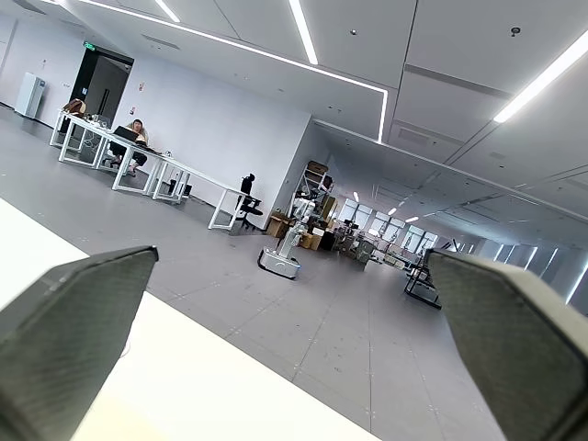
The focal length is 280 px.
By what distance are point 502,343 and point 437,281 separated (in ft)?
0.09

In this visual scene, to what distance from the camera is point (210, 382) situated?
35.8cm

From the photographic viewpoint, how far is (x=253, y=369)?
41.7cm

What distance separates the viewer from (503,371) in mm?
61

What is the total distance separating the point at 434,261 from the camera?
0.09 m

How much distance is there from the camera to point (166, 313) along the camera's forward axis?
45.2 centimetres

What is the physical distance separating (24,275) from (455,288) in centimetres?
53.4

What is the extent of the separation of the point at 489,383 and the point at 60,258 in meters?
0.60

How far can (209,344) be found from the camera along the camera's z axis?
427mm

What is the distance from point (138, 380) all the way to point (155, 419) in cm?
5.3

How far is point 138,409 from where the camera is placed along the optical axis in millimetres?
282

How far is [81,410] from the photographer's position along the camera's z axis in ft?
0.20

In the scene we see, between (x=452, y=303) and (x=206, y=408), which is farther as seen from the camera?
(x=206, y=408)

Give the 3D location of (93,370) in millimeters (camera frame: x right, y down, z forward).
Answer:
(-47, 32, 66)

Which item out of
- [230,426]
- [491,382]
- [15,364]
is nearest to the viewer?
[15,364]

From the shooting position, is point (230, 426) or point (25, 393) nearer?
point (25, 393)

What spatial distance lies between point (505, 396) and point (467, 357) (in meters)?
0.01

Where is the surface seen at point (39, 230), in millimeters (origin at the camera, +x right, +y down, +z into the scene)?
(-481, -12, 530)

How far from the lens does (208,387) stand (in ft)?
1.15

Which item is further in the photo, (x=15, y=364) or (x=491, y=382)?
(x=491, y=382)

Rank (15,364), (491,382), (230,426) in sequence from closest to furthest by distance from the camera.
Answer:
(15,364) → (491,382) → (230,426)

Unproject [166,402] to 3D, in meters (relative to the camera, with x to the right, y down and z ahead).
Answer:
(-0.137, 0.181, 0.303)

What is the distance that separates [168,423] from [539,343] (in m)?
0.33
